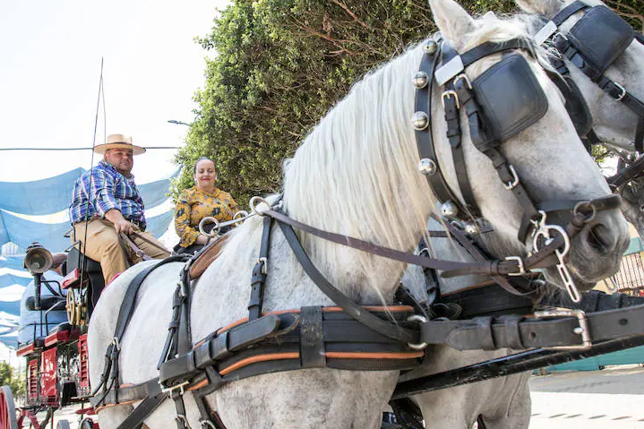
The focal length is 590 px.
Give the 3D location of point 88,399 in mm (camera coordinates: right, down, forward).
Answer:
(-1595, 1263, 4087)

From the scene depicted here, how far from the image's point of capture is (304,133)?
8.31 m

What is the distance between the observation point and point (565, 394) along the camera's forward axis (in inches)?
441

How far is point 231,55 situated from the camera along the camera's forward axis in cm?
883

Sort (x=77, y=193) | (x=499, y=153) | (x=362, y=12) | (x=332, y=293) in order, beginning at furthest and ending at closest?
(x=362, y=12) > (x=77, y=193) > (x=332, y=293) > (x=499, y=153)

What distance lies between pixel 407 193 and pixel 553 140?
515 millimetres

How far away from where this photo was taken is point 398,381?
2.60 meters

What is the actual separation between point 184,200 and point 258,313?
2.45 m

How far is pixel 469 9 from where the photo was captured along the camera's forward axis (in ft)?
20.7

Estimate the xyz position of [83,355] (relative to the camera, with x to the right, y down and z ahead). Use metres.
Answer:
(-1.69, 0.99, 4.23)

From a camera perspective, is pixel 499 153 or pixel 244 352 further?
pixel 244 352

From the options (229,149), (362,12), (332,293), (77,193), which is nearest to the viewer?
(332,293)

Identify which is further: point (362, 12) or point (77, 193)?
point (362, 12)

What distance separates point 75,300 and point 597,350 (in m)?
3.81

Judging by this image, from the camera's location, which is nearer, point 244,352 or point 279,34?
point 244,352

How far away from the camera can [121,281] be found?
3819 mm

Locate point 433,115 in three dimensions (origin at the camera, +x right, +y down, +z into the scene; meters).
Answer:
(0.37, -0.32, 1.92)

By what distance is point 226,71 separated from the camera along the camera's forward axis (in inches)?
358

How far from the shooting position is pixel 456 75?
1.87 metres

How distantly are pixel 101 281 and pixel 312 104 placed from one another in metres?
4.71

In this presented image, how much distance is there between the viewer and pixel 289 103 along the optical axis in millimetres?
8565

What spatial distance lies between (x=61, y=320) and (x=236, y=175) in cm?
432

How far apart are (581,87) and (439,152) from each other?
4.69 ft
